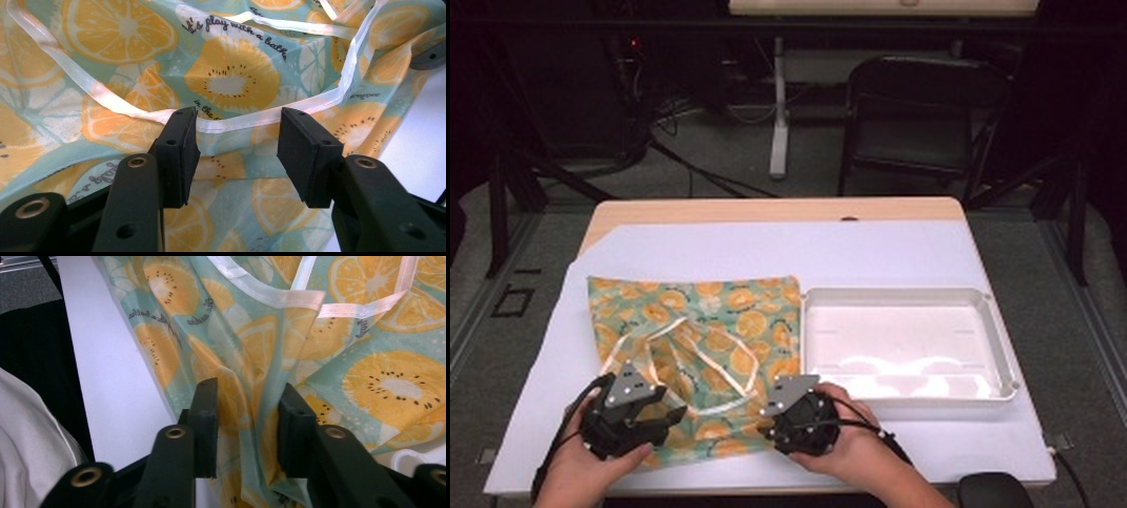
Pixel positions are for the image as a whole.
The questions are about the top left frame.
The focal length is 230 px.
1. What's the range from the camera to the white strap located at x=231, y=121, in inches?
approximately 4.4 in
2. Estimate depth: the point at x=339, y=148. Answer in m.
approximately 0.076 m
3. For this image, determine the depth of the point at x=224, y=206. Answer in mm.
approximately 106 mm
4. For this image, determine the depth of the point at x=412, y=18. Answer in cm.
approximately 13.1 cm
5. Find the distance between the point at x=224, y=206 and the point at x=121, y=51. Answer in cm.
approximately 9.1 cm
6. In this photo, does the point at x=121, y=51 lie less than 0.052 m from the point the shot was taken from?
no
